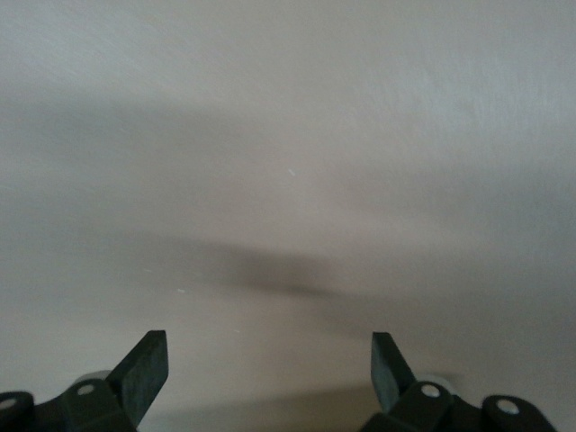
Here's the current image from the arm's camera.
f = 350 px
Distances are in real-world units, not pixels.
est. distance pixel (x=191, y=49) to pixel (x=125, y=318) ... 18.2 centimeters
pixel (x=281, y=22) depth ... 18.8 centimeters
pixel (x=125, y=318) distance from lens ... 24.3 centimeters
